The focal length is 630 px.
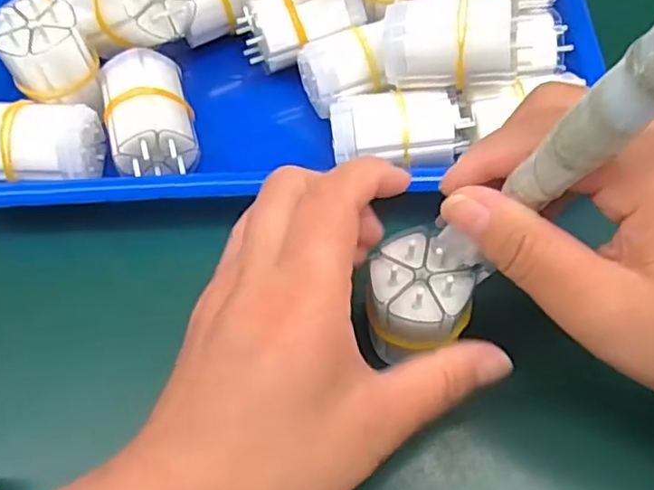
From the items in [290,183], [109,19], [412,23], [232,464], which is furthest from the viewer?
[109,19]

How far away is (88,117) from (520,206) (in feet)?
0.691

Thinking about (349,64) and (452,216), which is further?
(349,64)

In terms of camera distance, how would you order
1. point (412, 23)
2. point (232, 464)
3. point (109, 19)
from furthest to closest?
1. point (109, 19)
2. point (412, 23)
3. point (232, 464)

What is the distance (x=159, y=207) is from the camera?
1.069ft

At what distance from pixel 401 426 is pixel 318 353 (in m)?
0.040

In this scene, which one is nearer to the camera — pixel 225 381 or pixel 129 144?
pixel 225 381

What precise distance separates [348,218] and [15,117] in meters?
0.177

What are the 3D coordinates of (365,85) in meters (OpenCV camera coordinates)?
(0.020, -0.079, 0.314)

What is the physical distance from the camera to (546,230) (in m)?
0.192

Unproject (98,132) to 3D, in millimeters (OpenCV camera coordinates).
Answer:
(-111, -55, 313)

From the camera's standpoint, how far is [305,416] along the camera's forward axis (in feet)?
0.622

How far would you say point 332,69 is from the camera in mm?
310

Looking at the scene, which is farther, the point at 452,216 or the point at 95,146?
the point at 95,146

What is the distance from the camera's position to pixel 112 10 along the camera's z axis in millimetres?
307

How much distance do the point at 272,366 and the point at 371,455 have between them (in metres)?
0.046

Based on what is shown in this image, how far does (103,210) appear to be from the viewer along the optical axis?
0.322 meters

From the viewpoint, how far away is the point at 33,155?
0.294 m

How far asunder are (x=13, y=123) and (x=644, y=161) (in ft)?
0.854

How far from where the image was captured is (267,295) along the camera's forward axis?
201 millimetres

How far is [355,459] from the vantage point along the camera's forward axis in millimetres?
199

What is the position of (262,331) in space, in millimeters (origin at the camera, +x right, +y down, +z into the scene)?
(-19, 26, 194)

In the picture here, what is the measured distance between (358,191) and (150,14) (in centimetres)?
15.7
